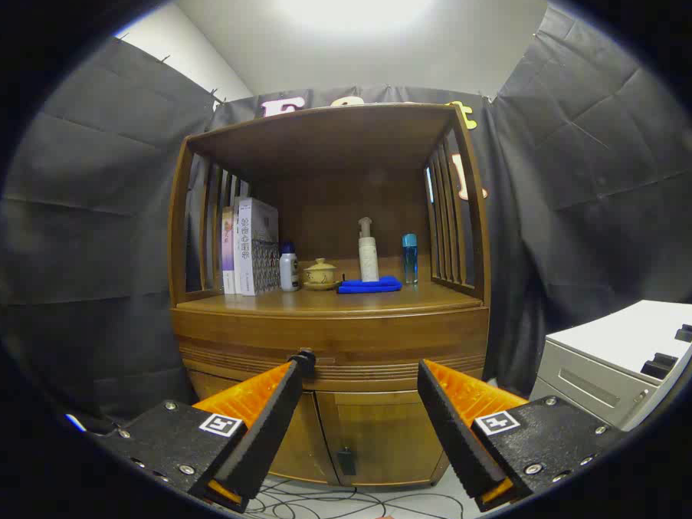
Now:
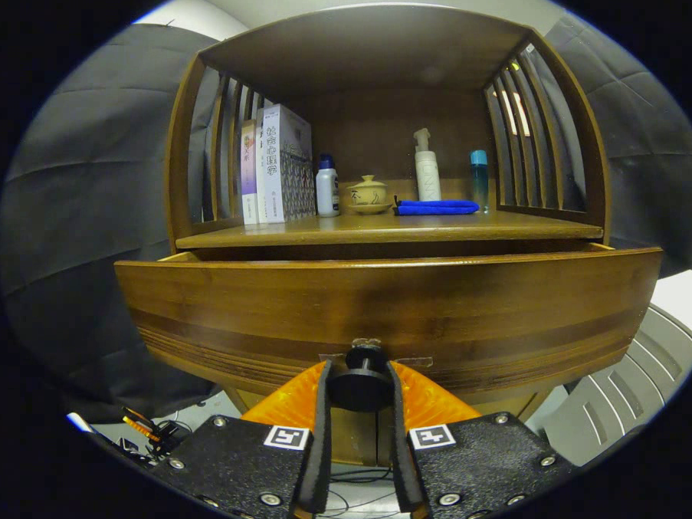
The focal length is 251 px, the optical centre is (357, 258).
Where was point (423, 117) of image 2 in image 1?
[370, 200]
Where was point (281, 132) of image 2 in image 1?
[253, 223]
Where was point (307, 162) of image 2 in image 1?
[274, 244]
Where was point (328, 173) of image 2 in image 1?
[289, 257]
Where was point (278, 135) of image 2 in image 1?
[250, 226]
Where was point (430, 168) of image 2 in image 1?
[369, 252]
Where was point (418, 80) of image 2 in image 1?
[366, 168]
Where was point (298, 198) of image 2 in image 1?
[266, 275]
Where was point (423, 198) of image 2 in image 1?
[363, 276]
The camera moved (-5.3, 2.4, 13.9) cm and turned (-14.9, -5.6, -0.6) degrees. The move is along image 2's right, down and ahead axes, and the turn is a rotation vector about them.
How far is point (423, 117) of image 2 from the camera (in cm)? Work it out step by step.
Match in image 1: (370, 200)
Lens distortion: too large to triangulate
Depth ≈ 50.4 cm
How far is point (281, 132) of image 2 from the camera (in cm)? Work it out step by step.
Match in image 1: (253, 223)
Lens distortion: too large to triangulate
Depth ≈ 37.8 cm
